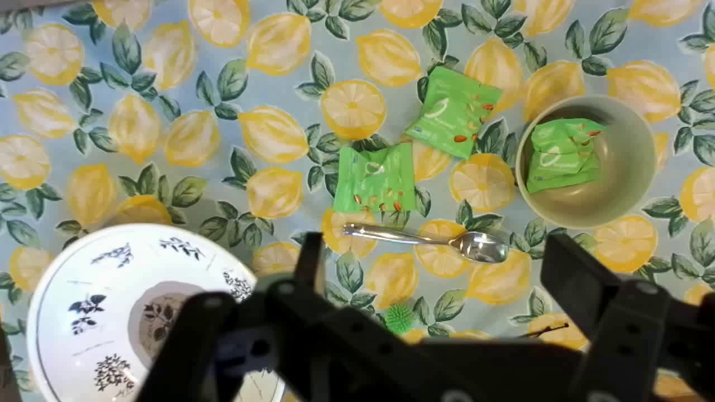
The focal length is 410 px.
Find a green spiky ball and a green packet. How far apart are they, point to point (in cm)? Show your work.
Green spiky ball: pixel (398, 314), depth ≈ 55.2 cm
Green packet: pixel (460, 99), depth ≈ 48.3 cm
Difference across the image ≈ 28.1 cm
Depth difference = 55.2 − 48.3 = 6.9 cm
Straight-line distance = √(difference across the image² + depth difference²) = √(28.1² + 6.9²) = 28.9 cm
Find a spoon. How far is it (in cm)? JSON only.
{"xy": [480, 246], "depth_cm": 51.8}
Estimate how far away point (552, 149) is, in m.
0.46
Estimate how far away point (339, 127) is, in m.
0.51
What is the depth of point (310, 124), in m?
0.51
